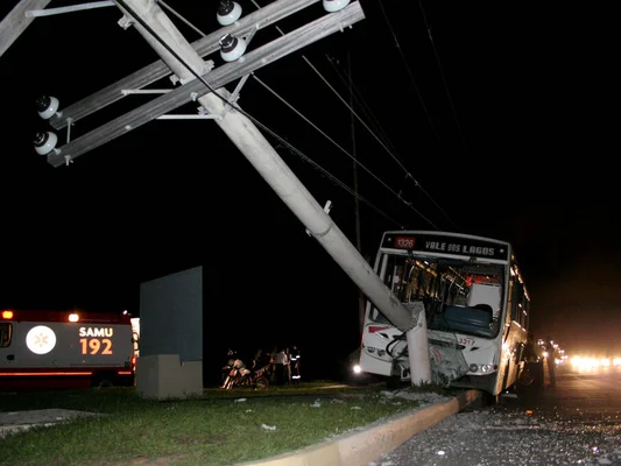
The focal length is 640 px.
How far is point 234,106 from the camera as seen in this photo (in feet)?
24.6

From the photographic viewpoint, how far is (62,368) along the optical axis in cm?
1849

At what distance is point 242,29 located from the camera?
272 inches

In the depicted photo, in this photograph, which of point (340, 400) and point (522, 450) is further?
point (340, 400)

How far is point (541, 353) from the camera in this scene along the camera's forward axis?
24.2 meters

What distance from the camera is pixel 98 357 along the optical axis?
1941cm

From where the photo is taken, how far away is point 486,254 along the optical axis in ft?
45.7

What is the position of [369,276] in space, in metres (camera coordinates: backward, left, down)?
(-10.87, -1.01, 0.74)

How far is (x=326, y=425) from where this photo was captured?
7290mm

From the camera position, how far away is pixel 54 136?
330 inches

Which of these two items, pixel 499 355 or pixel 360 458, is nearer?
pixel 360 458

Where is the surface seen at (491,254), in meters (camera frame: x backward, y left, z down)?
(-13.94, -3.93, 0.47)

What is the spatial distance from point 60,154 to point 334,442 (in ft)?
16.6

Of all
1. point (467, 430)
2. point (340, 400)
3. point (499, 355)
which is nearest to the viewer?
point (467, 430)

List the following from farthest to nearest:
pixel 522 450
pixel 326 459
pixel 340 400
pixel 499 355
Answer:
pixel 499 355
pixel 340 400
pixel 522 450
pixel 326 459

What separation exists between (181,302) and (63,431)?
5108 mm

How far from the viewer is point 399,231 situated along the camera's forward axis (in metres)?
14.5

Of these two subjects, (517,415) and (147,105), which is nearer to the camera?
(147,105)

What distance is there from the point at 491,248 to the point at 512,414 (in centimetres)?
380

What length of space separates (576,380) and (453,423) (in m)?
18.5

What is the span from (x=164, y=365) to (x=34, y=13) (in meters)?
7.84

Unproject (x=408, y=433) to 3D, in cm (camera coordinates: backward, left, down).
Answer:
(-849, -130, 267)

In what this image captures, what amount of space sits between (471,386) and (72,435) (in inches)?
362
